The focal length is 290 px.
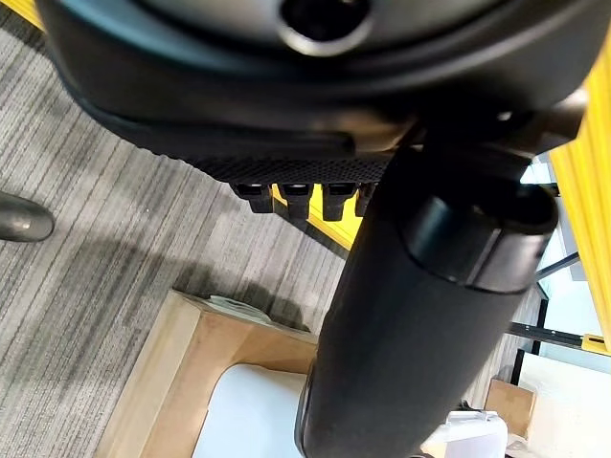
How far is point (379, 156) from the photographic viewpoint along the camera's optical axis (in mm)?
67

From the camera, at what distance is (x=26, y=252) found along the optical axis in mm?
450

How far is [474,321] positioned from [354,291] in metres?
0.027

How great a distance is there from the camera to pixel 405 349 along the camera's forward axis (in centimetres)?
6.4

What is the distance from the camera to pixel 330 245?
812 millimetres

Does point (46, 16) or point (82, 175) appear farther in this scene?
point (82, 175)

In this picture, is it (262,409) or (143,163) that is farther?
(143,163)

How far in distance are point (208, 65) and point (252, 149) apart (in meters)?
0.019

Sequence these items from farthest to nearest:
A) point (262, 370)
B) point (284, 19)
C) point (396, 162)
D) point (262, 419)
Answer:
point (262, 370), point (262, 419), point (396, 162), point (284, 19)

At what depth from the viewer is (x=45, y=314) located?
0.460 metres

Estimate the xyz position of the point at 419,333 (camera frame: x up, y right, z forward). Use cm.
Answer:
(-2.3, 2.5, 6.2)

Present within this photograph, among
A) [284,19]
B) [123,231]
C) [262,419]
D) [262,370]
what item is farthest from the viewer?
[123,231]

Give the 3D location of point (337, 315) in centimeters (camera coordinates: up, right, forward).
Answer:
(-2.3, 0.8, 7.6)

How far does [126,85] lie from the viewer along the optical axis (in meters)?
0.050

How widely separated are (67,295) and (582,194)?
678 millimetres

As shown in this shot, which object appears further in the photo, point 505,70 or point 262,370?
point 262,370

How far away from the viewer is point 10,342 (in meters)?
0.435

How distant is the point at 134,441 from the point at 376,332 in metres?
0.515

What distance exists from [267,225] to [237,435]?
0.425 m

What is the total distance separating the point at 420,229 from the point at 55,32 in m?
0.068

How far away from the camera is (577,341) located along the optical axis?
0.660m

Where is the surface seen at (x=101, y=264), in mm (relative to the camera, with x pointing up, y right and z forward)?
(-61, -343, 501)

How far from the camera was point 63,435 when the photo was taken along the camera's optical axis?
0.467m
